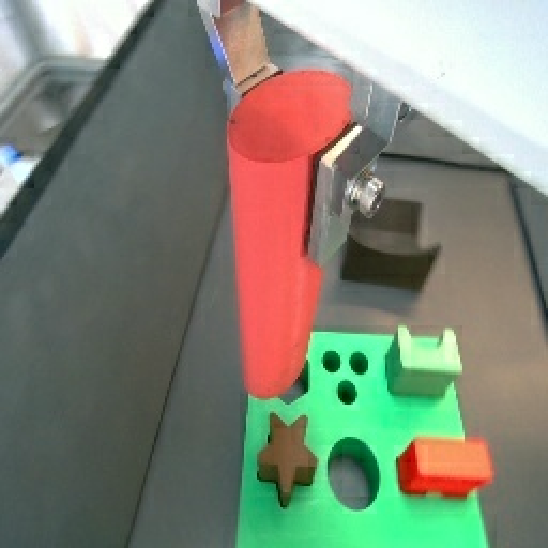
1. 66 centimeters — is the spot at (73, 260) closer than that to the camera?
Yes
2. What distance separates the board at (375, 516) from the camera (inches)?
Approx. 12.5 inches
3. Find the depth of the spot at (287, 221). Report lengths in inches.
Approx. 5.6 inches
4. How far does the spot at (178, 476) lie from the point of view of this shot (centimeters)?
Approx. 38.6 centimeters
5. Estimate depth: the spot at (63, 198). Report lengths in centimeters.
Approx. 38.1 centimeters
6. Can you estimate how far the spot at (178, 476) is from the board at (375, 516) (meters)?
Approx. 0.217 meters
